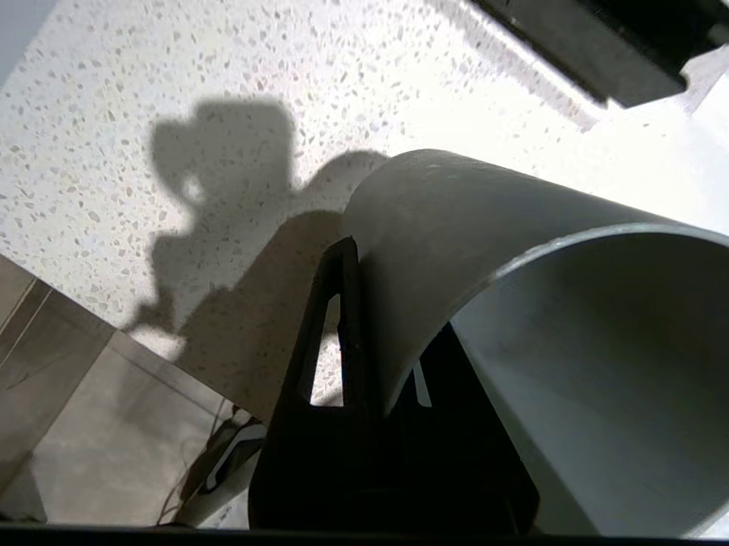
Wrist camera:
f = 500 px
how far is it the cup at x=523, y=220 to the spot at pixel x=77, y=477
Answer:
Close to 140.1 cm.
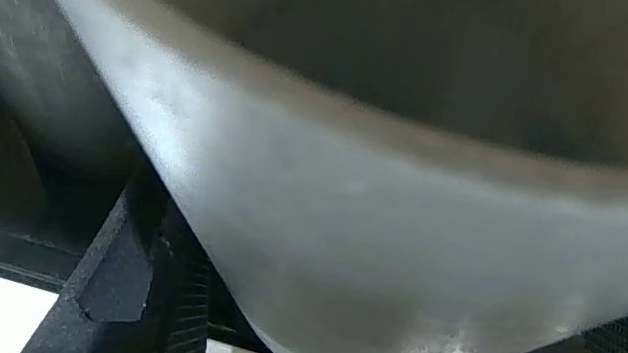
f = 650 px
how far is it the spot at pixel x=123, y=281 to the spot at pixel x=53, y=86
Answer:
Close to 5.8 cm.
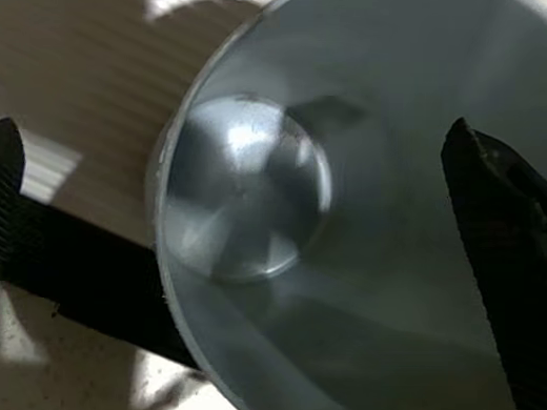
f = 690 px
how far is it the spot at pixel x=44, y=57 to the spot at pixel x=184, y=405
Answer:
Close to 15.7 cm.
